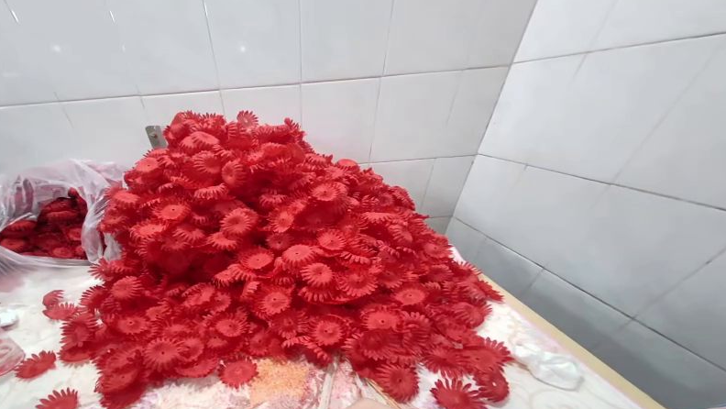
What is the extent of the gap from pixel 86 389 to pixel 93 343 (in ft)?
0.200

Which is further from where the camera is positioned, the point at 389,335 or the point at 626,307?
the point at 626,307

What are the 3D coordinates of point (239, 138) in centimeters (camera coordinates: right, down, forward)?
(-16.1, -11.8, 38.9)

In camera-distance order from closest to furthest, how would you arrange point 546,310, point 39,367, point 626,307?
point 39,367 < point 626,307 < point 546,310

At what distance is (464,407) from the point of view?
24.1 centimetres

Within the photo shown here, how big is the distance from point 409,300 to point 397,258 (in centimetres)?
6.9

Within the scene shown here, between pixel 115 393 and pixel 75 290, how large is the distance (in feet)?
0.861

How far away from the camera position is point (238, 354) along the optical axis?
24.6cm

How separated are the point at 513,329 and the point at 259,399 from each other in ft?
0.956

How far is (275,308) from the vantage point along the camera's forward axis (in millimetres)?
268

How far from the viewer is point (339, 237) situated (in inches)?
13.76

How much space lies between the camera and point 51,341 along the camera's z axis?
0.221 metres

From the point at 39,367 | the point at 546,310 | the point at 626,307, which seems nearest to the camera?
the point at 39,367

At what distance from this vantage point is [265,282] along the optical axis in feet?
0.984

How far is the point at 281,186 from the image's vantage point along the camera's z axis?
0.370 meters

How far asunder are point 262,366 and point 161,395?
10.3cm

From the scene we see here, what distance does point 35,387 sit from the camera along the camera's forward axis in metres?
0.167

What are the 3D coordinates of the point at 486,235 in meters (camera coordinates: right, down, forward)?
(0.264, 0.101, 0.759)

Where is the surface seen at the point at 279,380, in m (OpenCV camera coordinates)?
(-0.072, 0.219, 0.231)

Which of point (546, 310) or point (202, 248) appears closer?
point (202, 248)

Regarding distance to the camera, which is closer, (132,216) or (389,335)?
(389,335)

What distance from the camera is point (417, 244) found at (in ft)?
1.362

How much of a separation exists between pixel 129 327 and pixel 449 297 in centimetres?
37.7
